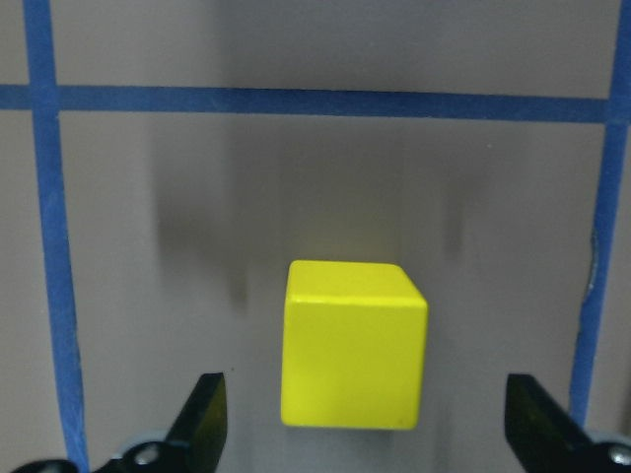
Could you tell me the width of the yellow block?
A. 14 cm
B. 8 cm
C. 5 cm

C

Compute the depth of the yellow block in camera coordinates.
A. 16 cm
B. 35 cm
C. 76 cm

A

